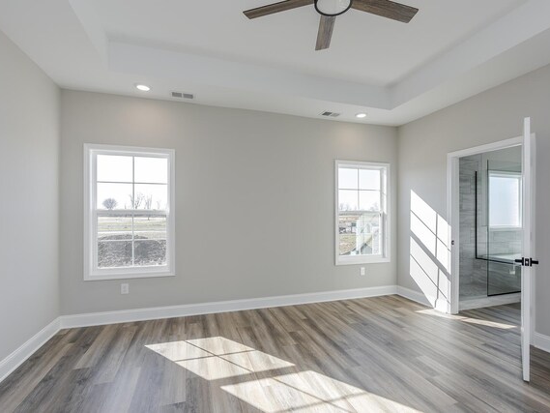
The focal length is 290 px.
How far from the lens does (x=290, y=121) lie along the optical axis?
4244 millimetres

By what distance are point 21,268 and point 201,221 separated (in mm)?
1798

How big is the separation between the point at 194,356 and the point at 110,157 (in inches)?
101

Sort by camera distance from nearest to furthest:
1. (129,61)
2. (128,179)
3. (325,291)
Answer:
1. (129,61)
2. (128,179)
3. (325,291)

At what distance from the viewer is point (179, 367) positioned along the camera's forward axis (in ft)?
8.28

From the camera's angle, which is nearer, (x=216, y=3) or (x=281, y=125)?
(x=216, y=3)

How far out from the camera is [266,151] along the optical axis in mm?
4140

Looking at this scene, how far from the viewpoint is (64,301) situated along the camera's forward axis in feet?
11.2

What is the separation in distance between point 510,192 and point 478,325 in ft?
8.62

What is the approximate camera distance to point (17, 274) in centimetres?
262

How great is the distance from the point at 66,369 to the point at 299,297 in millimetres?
2739

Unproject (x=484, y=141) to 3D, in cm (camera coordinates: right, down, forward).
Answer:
(248, -76, 332)

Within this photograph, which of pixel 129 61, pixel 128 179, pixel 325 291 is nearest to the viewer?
pixel 129 61

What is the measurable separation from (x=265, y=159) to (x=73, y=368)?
3045 millimetres

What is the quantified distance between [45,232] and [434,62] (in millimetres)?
4613

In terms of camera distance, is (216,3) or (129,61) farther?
(129,61)

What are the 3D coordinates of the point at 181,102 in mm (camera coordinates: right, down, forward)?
(-1213, -1360, 3815)

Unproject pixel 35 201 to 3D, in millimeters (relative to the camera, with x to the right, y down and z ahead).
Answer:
(-2320, -47, 2896)

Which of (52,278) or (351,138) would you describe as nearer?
(52,278)

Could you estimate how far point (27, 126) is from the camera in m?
2.76

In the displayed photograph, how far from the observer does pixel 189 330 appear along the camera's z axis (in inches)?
131

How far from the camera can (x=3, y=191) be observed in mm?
2437

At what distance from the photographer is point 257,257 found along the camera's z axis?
4082 millimetres
